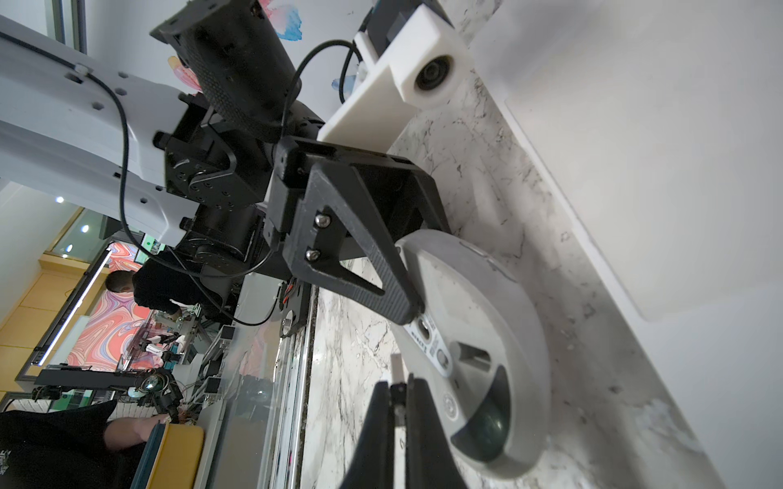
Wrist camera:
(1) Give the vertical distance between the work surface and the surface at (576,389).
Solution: 0.0 inches
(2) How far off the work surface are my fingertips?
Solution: 2.3 inches
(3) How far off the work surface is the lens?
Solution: 4.9 inches
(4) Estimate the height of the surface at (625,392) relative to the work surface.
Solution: 0.0 inches
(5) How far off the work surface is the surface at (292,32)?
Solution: 4.8 inches
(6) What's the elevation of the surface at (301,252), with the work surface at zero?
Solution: 3.4 inches
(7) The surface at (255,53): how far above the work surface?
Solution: 5.4 inches
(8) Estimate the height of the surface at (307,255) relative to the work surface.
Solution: 3.3 inches
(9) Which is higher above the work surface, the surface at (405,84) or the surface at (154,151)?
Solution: The surface at (154,151)
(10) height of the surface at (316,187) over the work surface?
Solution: 3.7 inches
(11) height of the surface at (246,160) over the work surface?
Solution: 4.8 inches
